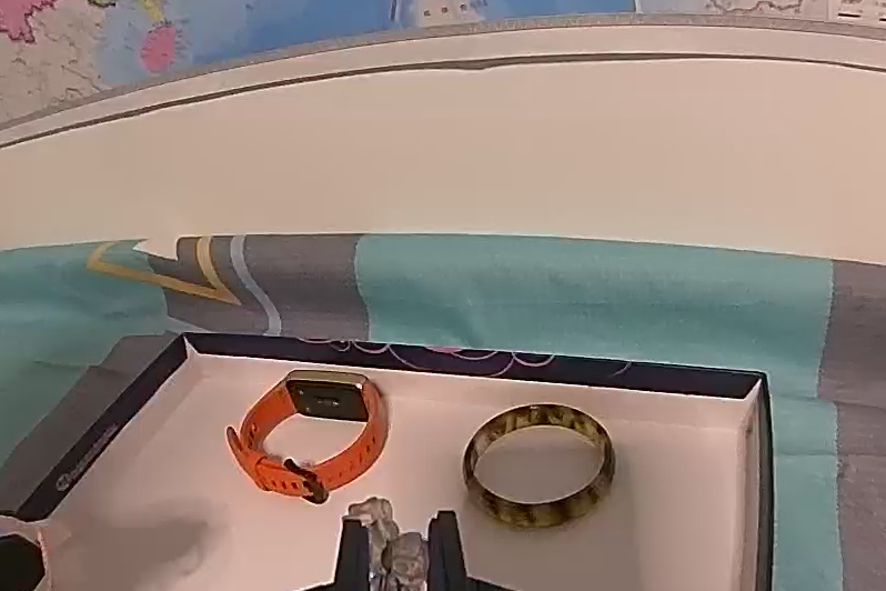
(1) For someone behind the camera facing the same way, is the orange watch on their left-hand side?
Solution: yes
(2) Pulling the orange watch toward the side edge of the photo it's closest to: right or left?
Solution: left
